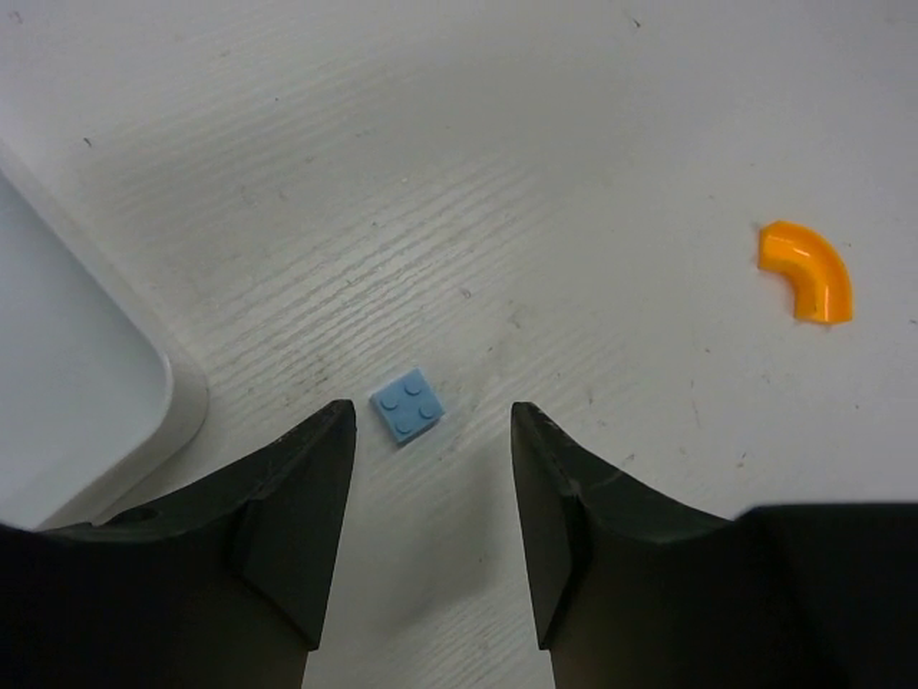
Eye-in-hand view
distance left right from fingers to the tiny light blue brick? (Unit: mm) left 9
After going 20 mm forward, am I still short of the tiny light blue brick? Nope.
